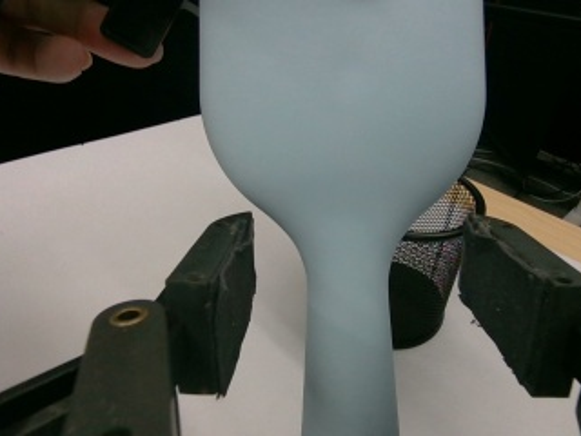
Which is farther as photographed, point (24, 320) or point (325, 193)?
point (24, 320)

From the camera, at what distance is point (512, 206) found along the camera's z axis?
43.0cm

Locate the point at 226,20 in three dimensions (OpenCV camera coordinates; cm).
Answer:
(-1.2, -3.6, 7.4)

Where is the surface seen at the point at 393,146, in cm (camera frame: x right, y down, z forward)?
(1.8, -1.3, 6.8)

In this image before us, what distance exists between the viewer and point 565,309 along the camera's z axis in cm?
7.6

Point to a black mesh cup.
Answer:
(434, 273)

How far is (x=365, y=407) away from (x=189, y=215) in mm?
328

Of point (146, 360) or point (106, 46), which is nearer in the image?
point (146, 360)

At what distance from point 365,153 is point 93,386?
0.055 meters

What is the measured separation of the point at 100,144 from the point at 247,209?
0.762 ft

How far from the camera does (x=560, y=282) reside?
0.252 ft

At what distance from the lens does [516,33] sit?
144.3 cm

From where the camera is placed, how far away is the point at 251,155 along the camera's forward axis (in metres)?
0.074

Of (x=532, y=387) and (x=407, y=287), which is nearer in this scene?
(x=532, y=387)

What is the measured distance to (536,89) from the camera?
1390 mm

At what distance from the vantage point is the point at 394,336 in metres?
0.251

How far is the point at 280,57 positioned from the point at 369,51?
0.015 m

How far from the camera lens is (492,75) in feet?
5.384
